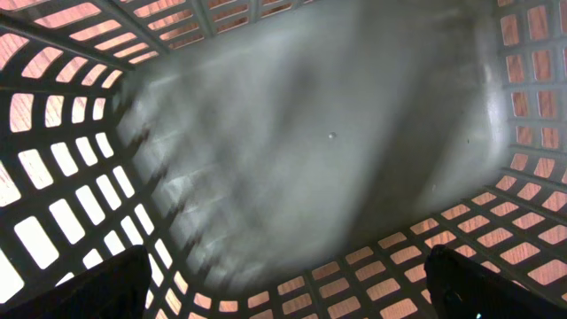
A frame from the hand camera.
| side shift to align with the basket located at (81,211) (mm; use signs: + is left) | +123 |
| the basket located at (81,211) distance along gripper axis (mm) | 71 |
